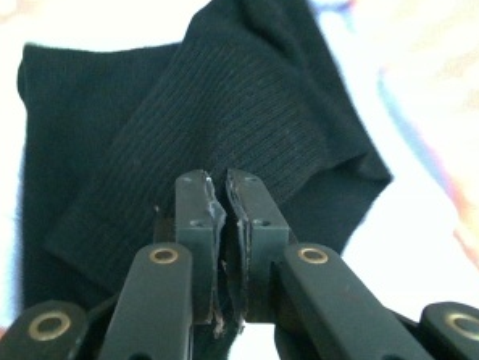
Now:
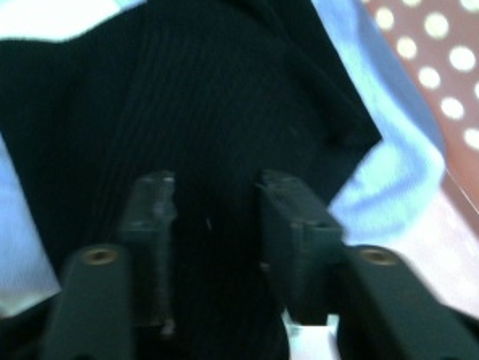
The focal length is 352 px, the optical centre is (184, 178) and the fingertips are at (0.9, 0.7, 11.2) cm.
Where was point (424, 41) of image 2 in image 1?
[441, 104]
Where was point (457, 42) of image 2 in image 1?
[472, 109]
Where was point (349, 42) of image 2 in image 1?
[367, 96]
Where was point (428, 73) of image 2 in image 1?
[443, 131]
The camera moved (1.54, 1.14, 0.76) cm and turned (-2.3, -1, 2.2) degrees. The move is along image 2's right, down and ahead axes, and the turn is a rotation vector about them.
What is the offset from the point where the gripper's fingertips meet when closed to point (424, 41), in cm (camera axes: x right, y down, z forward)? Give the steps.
Match in image 1: (441, 104)
Lens distortion: small
Without the rotation = (441, 104) rotated by (2.3, 1, -2.2) degrees = (450, 78)
Disparity in y = 78 - 41 = 37 px
Pixels from centre = 78 - 178 = -100 px
Depth = (focal length · move down - pixels from centre · move ahead) / disparity = (352 · 1.14 - (-100) · 0.76) / 37 = (401.28 - (-76)) / 37 = 477.28 / 37 = 12.9 cm
Right of the camera = (x - centre x) · depth / focal length = (424 - 184) · 12.9 / 352 = 8.8 cm
Down from the camera = (y - centre y) · depth / focal length = (41 - 178) · 12.9 / 352 = -5.0 cm
Offset = (right, down, depth) - fingertips = (8.8, -5.0, 12.9) - (0.9, 0.7, 11.2) = (7.9, -5.7, 1.7) cm
Would the fingertips close on that exact spot? no
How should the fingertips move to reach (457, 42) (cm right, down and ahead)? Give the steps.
Match in image 1: (472, 109)
Lens distortion: small
Without the rotation = (472, 109) rotated by (2.3, 1, -2.2) degrees = (482, 82)
Disparity in y = 82 - 42 = 40 px
Pixels from centre = 82 - 178 = -96 px
Depth = (focal length · move down - pixels from centre · move ahead) / disparity = (352 · 1.14 - (-96) · 0.76) / 40 = (401.28 - (-72.96)) / 40 = 474.24 / 40 = 11.9 cm
Right of the camera = (x - centre x) · depth / focal length = (457 - 184) · 11.9 / 352 = 9.2 cm
Down from the camera = (y - centre y) · depth / focal length = (42 - 178) · 11.9 / 352 = -4.6 cm
Offset = (right, down, depth) - fingertips = (9.2, -4.6, 11.9) - (0.9, 0.7, 11.2) = (8.3, -5.3, 0.7) cm
Would the fingertips close on that exact spot? no
